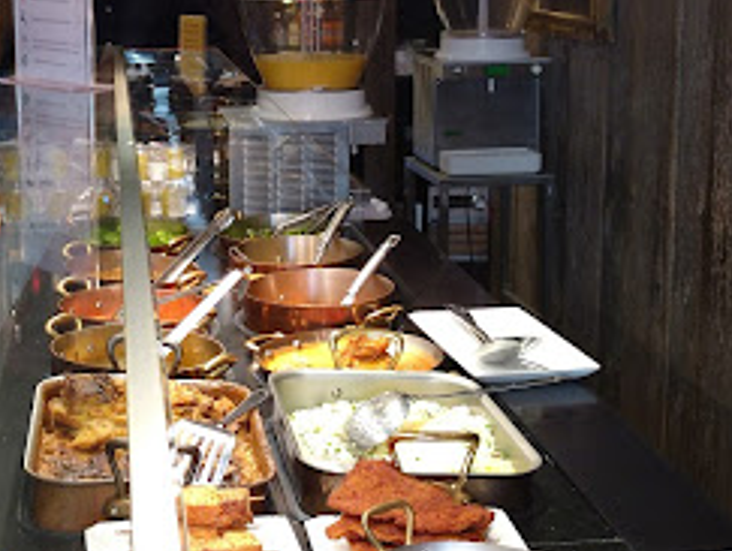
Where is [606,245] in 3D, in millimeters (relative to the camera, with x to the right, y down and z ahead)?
(758, -102, 4397)

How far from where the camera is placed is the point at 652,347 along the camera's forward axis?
4.09 m

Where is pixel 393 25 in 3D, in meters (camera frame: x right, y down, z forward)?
(0.14, -1.32, 7.06)

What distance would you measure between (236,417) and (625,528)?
1.86ft

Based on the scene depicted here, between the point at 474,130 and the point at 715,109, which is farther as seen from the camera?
the point at 474,130

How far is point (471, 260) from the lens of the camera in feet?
20.0

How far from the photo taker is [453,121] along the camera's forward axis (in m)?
4.60

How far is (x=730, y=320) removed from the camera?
3.58 metres

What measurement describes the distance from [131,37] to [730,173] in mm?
3309

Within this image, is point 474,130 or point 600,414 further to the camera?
point 474,130

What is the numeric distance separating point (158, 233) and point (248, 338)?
1.74 feet

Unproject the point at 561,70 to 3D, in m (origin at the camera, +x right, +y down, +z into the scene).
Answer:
(0.67, -0.71, 4.73)

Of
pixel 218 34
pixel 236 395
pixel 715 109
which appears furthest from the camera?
pixel 218 34

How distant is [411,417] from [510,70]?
249 centimetres

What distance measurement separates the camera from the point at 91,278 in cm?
217

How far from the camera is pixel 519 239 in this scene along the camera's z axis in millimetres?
5278

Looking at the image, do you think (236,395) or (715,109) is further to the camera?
(715,109)

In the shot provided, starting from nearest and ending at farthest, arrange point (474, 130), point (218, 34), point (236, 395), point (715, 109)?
1. point (236, 395)
2. point (715, 109)
3. point (474, 130)
4. point (218, 34)

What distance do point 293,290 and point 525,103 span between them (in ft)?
6.83

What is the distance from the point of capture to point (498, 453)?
211 centimetres

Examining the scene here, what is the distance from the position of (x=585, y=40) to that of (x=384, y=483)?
283cm

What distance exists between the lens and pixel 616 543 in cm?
190

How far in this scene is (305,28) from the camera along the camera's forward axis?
3759mm
